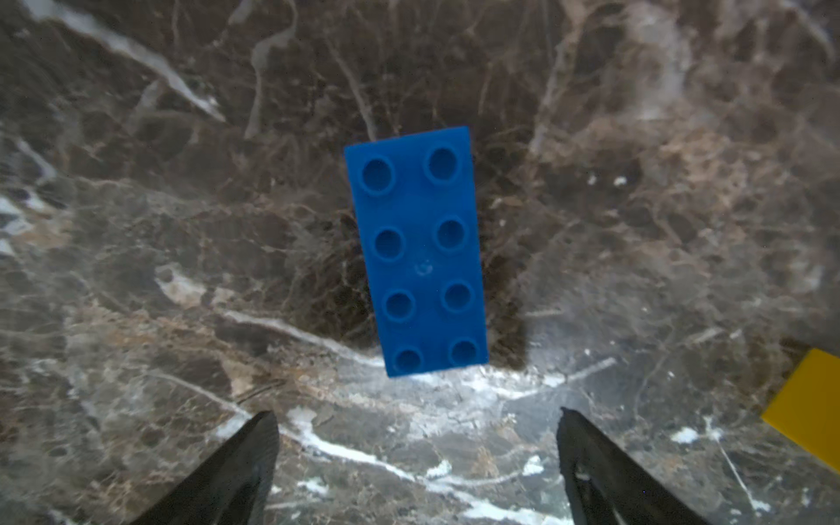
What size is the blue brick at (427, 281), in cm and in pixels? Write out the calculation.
Real size ≈ 6.3 cm
Opposite edges: (405, 136), (441, 369)
Size in pixels = √((441 − 405)² + (369 − 136)²) = 236 px
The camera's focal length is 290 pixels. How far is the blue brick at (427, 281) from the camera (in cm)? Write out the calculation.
Depth = focal length × real size ÷ size in pixels = 290 × 6.3 ÷ 236 = 7.7 cm
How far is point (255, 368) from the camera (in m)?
0.11
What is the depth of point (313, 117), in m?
0.09
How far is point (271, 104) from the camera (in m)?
0.09
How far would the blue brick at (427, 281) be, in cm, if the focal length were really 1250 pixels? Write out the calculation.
Depth = focal length × real size ÷ size in pixels = 1250 × 6.3 ÷ 236 = 33.4 cm
